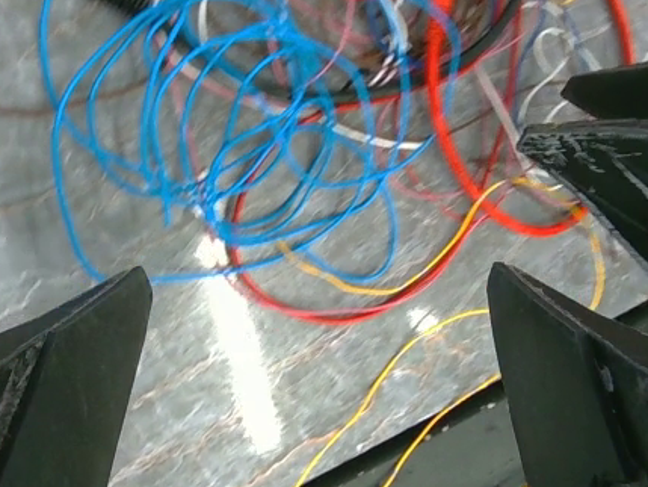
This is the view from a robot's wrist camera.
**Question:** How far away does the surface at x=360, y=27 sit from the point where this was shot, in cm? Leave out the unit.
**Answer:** 26.7

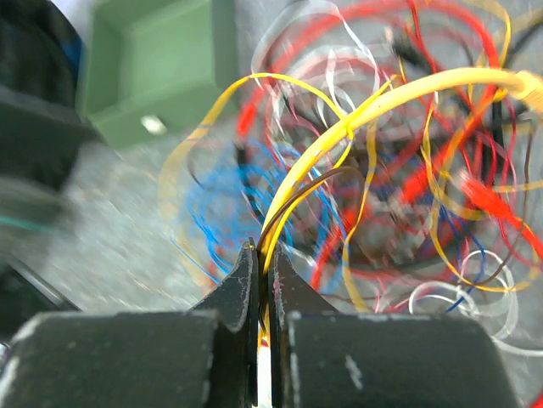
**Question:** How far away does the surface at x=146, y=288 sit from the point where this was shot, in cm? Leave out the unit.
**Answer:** 36.4

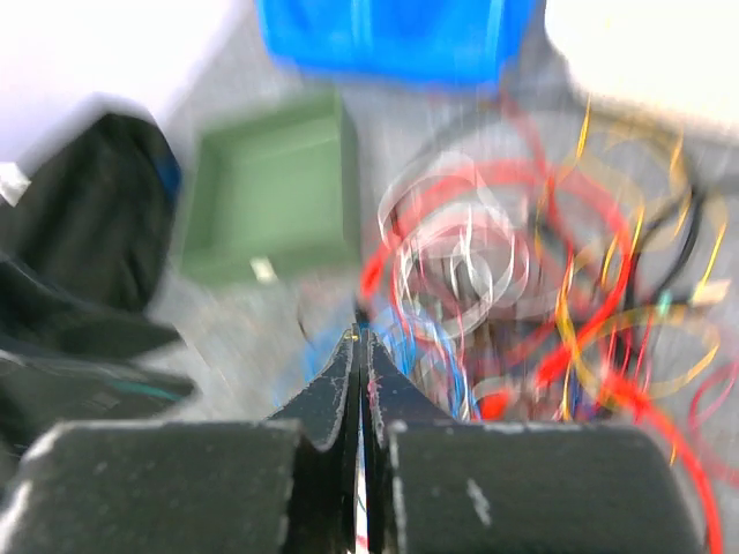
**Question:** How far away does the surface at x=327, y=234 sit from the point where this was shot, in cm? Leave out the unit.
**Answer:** 40.6

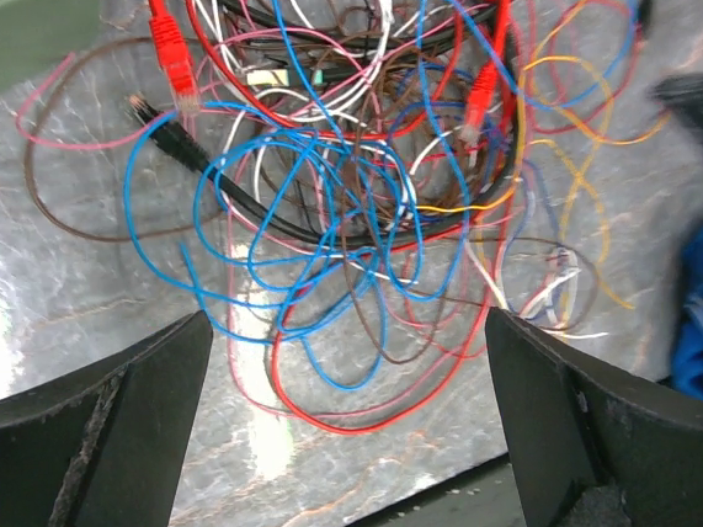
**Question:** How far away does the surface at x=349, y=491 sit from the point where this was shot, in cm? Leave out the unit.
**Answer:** 29.3

